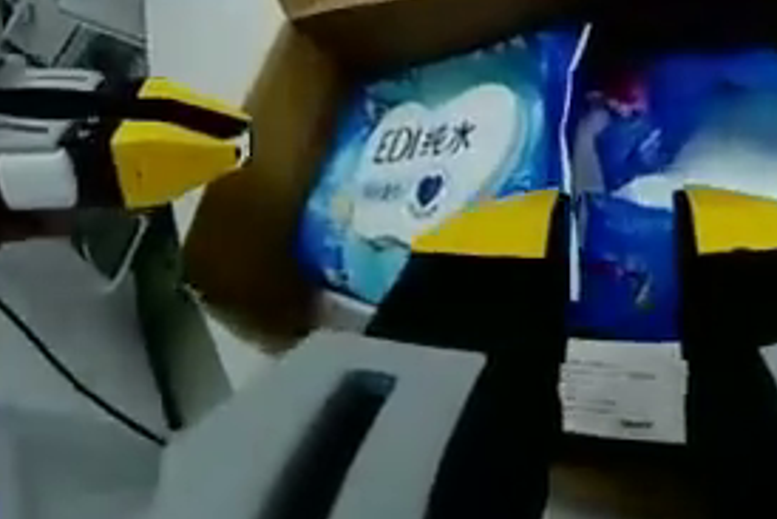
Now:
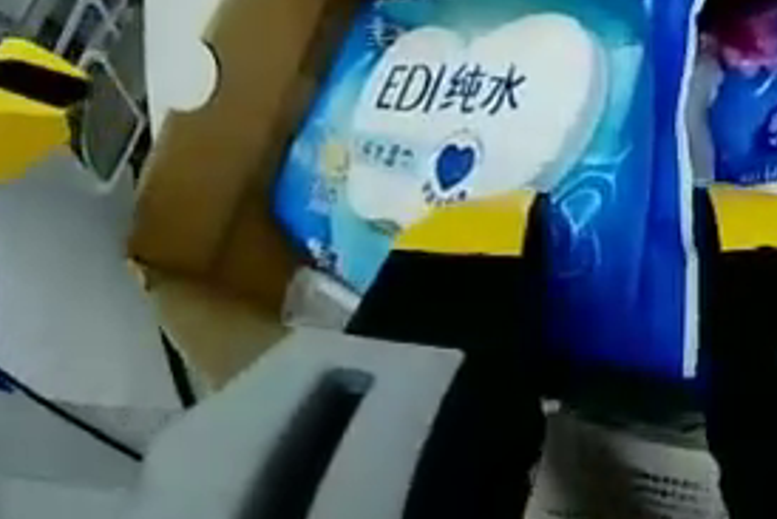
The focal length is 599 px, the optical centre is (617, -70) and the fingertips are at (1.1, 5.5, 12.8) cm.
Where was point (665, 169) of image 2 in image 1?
[555, 180]
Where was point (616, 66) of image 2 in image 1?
[533, 115]
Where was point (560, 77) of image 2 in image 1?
[496, 126]
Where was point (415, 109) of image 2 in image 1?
[401, 159]
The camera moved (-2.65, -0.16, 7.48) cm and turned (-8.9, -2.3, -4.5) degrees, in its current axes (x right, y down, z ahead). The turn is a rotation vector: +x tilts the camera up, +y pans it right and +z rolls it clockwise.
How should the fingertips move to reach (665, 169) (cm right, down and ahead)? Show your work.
Match in image 1: (555, 180)
Lens distortion: significant, but it mostly cancels in the depth
Corrected for the turn = (555, 180) rotated by (8.9, 2.3, 4.5) degrees = (567, 72)
Parallax in x = 567 - 665 = -98 px
Pixels from centre = 567 - 617 = -50 px
Depth = (focal length · move right - pixels from centre · move ahead) / parallax = (599 · (-2.65) - (-50) · 7.48) / (-98) = (-1587.35 - (-374)) / (-98) = -1213.35 / (-98) = 12.4 cm
Right of the camera ≈ 1.0 cm
Down from the camera ≈ 5.2 cm
From the fingertips = (right, down, depth) - fingertips = (1.0, 5.2, 12.4) - (1.1, 5.5, 12.8) = (-0.1, -0.3, -0.4) cm
Between the fingers? yes
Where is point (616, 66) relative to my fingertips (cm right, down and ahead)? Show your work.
Match in image 1: (533, 115)
Lens distortion: too large to triangulate
Estimated depth ≈ 14.0 cm
Right of the camera = (x - centre x) · depth / focal length = (616 - 617) · 14.0 / 599 = 0.0 cm
Down from the camera = (y - centre y) · depth / focal length = (66 - (-70)) · 14.0 / 599 = 3.2 cm
From the fingertips = (right, down, depth) - fingertips = (0.0, 3.2, 14.0) - (1.1, 5.5, 12.8) = (-1.1, -2.3, 1.2) cm
Between the fingers? no
